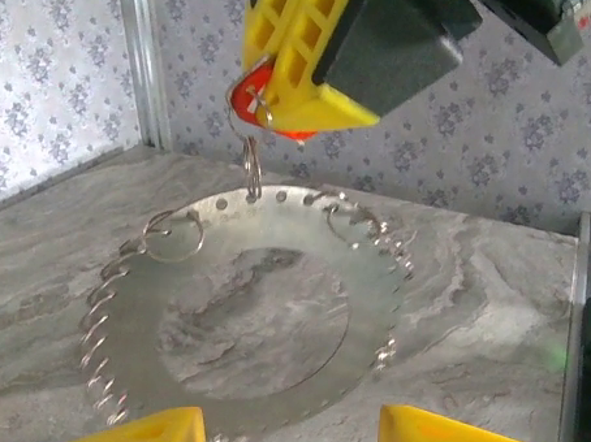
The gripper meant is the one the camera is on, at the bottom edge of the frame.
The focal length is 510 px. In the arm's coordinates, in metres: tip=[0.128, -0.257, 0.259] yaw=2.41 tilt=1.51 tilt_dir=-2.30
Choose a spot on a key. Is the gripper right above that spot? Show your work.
Key: at (250, 98)
Where the gripper would land: below the picture
Gap right in the picture ~ -0.013 m
Gap up in the picture ~ 0.110 m
Picture right, in the arm's axes = (cos(yaw), sin(yaw)) = (cos(2.41), sin(2.41)) = (-0.744, 0.668)
Picture up, in the arm's axes = (-sin(yaw), cos(yaw)) = (-0.668, -0.744)
Move = gap right * picture right + gap up * picture up = -0.013 * (-0.744, 0.668) + 0.110 * (-0.668, -0.744) = (-0.064, -0.091) m
Goal = tip + move = (0.128, -0.257) + (-0.064, -0.091) = (0.064, -0.348) m
Distance to move = sqrt((-0.064)**2 + (-0.091)**2) = 0.111 m
Lined up (within 0.02 m)? 0.111 >= 0.02, so no
